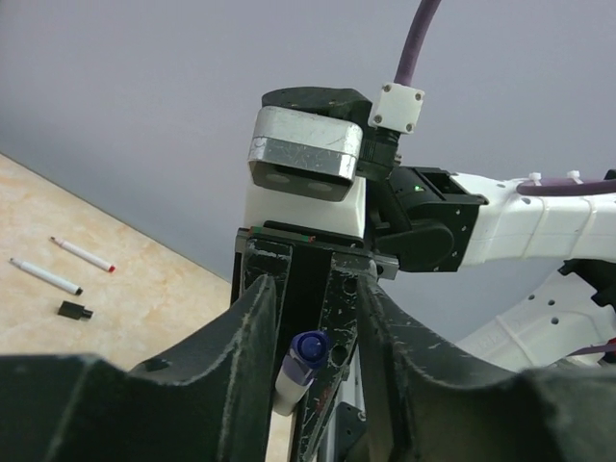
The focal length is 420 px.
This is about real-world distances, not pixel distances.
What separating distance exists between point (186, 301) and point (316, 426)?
1.444 ft

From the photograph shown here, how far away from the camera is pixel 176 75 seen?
0.644 meters

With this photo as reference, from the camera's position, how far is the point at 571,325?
0.375 m

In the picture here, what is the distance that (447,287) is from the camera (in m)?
0.740

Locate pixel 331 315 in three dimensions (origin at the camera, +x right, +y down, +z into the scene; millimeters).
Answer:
(11, 38, 186)

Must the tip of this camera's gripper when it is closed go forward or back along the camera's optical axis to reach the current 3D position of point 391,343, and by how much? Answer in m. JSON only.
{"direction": "back", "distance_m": 0.063}

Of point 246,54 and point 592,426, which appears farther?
point 246,54

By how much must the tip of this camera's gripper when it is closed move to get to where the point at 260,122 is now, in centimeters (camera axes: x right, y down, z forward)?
(-2.0, -6.0, 0.7)

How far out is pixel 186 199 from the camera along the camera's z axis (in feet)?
2.359

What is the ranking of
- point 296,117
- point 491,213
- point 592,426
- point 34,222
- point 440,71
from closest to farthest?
point 592,426
point 296,117
point 491,213
point 34,222
point 440,71

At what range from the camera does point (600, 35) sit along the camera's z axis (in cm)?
56.0

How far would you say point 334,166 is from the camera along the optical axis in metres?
0.156

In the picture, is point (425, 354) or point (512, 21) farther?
point (512, 21)

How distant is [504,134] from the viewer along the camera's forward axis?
2.048 feet

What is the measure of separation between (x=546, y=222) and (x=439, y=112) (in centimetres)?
36.0

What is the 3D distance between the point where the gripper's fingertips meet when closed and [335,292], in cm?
3.7

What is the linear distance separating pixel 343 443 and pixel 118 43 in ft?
2.145

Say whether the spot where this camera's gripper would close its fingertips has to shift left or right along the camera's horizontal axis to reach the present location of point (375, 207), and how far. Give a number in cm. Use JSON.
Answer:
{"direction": "right", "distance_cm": 4.2}

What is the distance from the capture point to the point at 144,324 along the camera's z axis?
51.3 cm

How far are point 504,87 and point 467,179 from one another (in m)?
0.370

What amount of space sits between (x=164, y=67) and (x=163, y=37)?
4.4 centimetres

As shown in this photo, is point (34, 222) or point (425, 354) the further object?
point (34, 222)

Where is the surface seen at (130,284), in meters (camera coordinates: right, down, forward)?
(-0.237, 0.071, 0.557)

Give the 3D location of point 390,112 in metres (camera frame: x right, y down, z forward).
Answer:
(0.034, -0.049, 0.171)

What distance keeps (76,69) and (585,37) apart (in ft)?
2.476

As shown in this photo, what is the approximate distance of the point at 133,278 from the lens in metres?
0.569

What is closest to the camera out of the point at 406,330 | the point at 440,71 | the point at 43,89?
the point at 406,330
